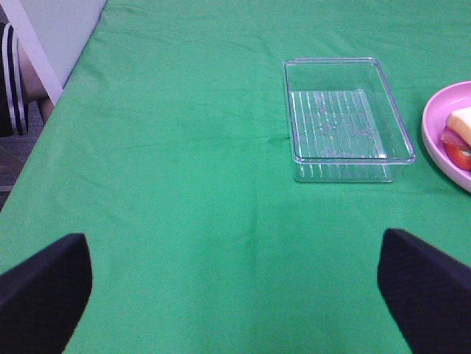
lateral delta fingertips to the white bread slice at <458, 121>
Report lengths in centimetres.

27.5 centimetres to the right.

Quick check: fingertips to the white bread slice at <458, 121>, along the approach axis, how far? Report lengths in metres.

~0.325 metres.

